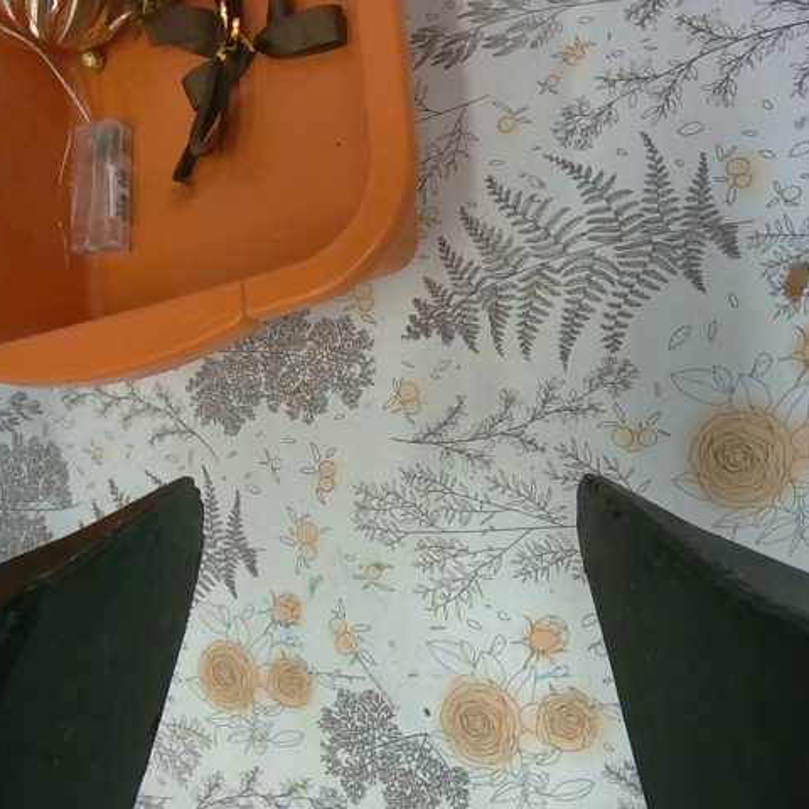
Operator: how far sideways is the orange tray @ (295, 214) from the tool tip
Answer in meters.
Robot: 0.051 meters to the left
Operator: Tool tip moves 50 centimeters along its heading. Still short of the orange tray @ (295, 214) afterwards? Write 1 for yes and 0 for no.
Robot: 0
